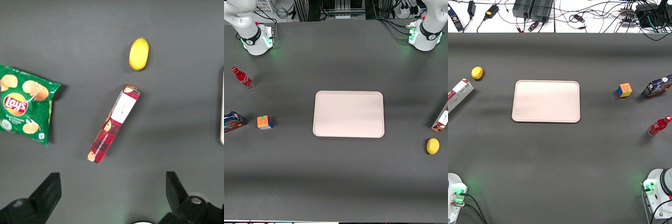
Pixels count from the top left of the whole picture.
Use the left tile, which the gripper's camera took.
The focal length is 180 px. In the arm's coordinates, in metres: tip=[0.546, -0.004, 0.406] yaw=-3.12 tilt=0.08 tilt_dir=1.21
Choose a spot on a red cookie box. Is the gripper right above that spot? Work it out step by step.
Red cookie box: at (113, 122)
Going straight down, the gripper lands at: (123, 104)
Gap right in the picture ≈ -0.027 m
Gap up in the picture ≈ -0.050 m
Picture right, in the arm's axes = (cos(yaw), sin(yaw)) = (cos(-3.12), sin(-3.12)) = (-1.000, -0.022)
Picture up, in the arm's axes = (-sin(yaw), cos(yaw)) = (0.022, -1.000)
Move = gap right × picture right + gap up × picture up = -0.027 × (-1.000, -0.022) + (-0.050) × (0.022, -1.000) = (0.026, 0.051) m
Target = tip + move = (0.546, -0.004) + (0.026, 0.051) = (0.572, 0.047) m
Distance to move = √(0.026² + 0.051²) = 0.057 m
Lined up (within 0.02 m)? 0.057 ≥ 0.02, so no
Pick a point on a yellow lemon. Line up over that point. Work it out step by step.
Yellow lemon: at (139, 53)
Going straight down, the gripper lands at: (123, 104)
Gap right in the picture ≈ 0.042 m
Gap up in the picture ≈ 0.129 m
Picture right, in the arm's axes = (cos(yaw), sin(yaw)) = (cos(-3.12), sin(-3.12)) = (-1.000, -0.022)
Picture up, in the arm's axes = (-sin(yaw), cos(yaw)) = (0.022, -1.000)
Move = gap right × picture right + gap up × picture up = 0.042 × (-1.000, -0.022) + 0.129 × (0.022, -1.000) = (-0.039, -0.130) m
Target = tip + move = (0.546, -0.004) + (-0.039, -0.130) = (0.507, -0.134) m
Distance to move = √((-0.039)² + (-0.130)²) = 0.136 m
Lined up before moving (within 0.02 m)? 0.136 ≥ 0.02, so no
